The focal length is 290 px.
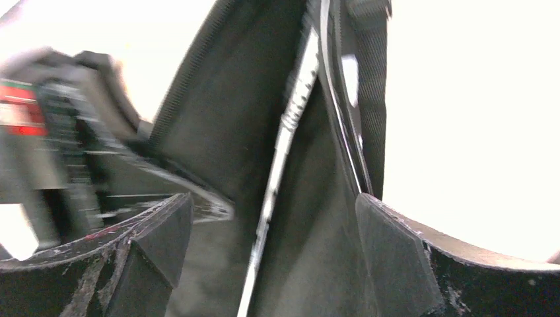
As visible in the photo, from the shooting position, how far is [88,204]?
0.502 feet

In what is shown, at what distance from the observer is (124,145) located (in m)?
0.149

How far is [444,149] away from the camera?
0.308m

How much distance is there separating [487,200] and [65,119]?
0.351 metres

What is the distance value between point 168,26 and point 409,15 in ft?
1.140

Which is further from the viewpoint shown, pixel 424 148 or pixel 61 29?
pixel 61 29

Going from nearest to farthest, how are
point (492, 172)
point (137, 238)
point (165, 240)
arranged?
point (137, 238) < point (165, 240) < point (492, 172)

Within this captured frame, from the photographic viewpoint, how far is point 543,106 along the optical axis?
11.77 inches

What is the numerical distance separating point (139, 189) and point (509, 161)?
13.51 inches

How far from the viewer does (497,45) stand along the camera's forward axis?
326mm

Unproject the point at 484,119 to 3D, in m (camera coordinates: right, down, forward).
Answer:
(0.222, -0.044, 0.308)

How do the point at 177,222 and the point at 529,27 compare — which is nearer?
the point at 177,222

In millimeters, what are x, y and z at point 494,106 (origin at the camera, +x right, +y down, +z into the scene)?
(235, -59, 309)

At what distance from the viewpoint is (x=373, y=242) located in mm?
123

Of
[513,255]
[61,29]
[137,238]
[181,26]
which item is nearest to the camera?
[137,238]

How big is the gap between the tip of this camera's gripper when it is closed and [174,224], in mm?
50

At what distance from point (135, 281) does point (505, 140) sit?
1.170 feet

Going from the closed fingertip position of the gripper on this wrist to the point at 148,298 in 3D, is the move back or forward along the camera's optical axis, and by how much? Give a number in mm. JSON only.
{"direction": "back", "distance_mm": 50}

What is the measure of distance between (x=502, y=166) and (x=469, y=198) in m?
0.048

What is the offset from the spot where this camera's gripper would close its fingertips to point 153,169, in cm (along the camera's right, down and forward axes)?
(-6.8, -1.5, 1.3)

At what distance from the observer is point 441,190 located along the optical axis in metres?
0.297

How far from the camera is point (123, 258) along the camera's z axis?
0.271 ft

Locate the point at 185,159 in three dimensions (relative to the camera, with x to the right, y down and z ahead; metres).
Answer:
(-0.059, -0.001, 0.180)

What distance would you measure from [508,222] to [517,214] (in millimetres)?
12

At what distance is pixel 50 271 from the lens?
0.057 meters

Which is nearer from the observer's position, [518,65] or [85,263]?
[85,263]

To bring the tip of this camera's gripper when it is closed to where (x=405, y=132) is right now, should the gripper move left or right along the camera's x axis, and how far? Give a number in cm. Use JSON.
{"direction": "right", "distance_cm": 14.5}
